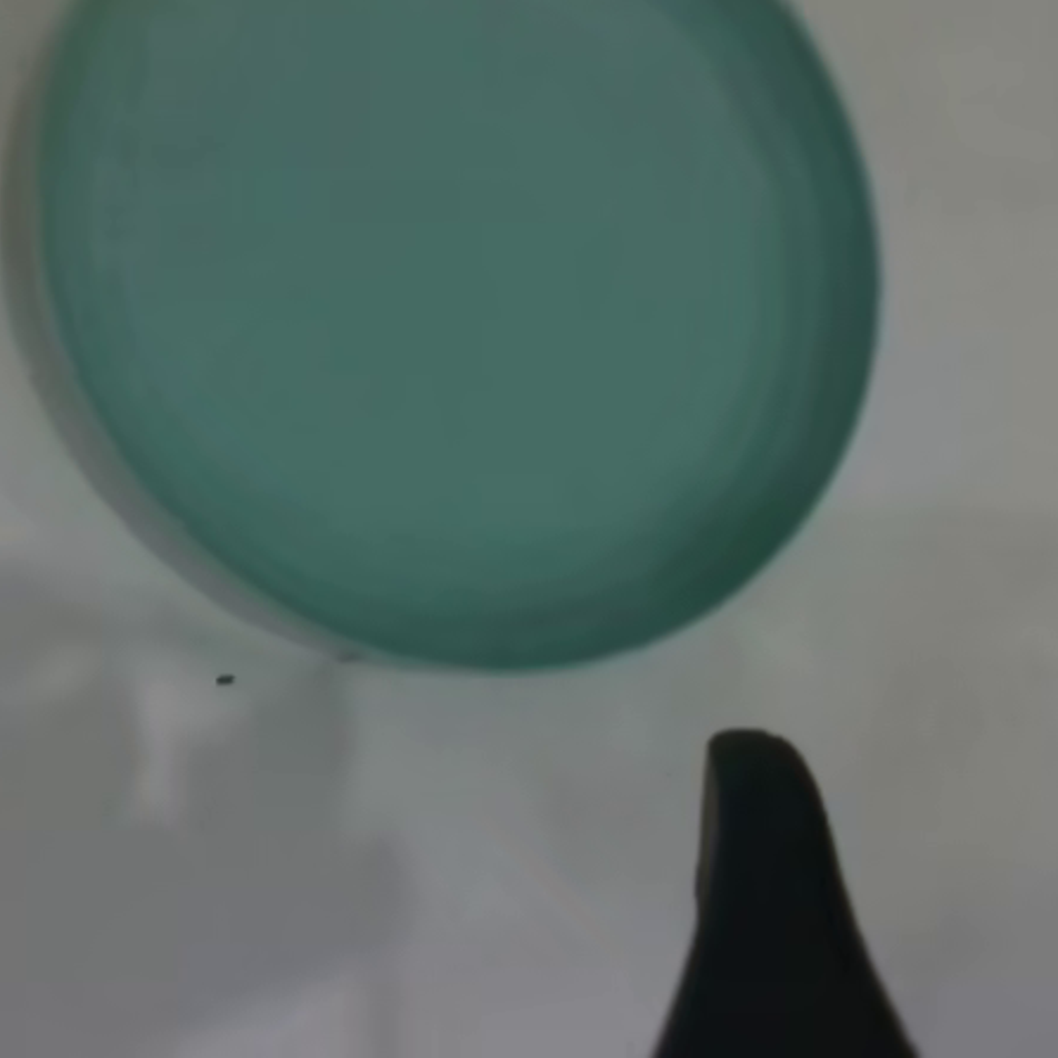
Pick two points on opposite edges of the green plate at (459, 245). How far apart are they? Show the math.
Actual size ≈ 20.7 cm
Edges: (48, 294), (876, 294)
Size in the image = 876 - 48 = 828 px
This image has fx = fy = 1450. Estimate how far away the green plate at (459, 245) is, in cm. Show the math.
Depth = focal length * actual size / size in the image = 1450 * 20.7 / 828 = 36.2 cm
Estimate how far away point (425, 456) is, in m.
0.337
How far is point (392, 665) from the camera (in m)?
0.327
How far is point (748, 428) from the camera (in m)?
0.368
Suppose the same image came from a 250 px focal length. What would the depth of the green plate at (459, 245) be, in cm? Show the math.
Depth = focal length * actual size / size in the image = 250 * 20.7 / 828 = 6.2 cm
